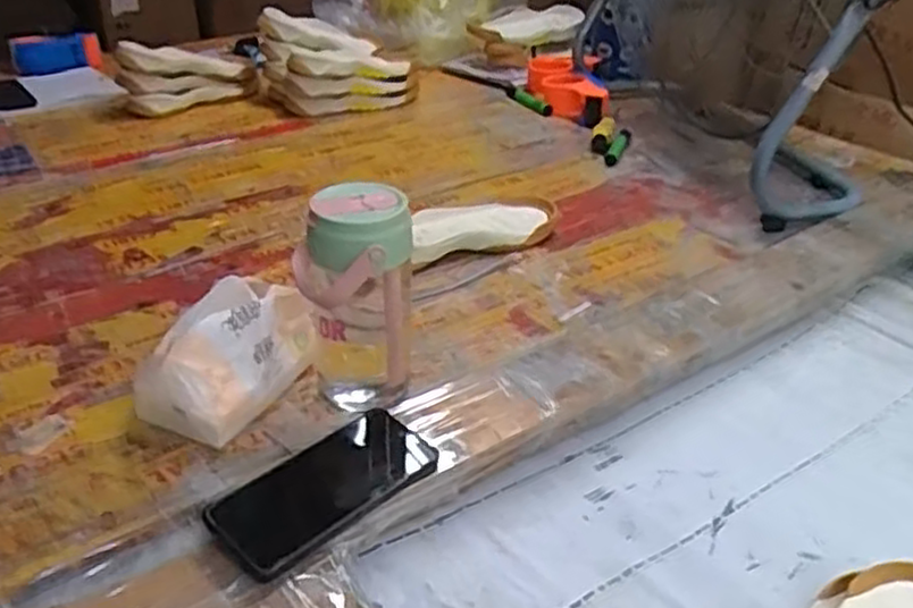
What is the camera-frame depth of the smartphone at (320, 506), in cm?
61.1
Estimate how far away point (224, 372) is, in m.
0.660
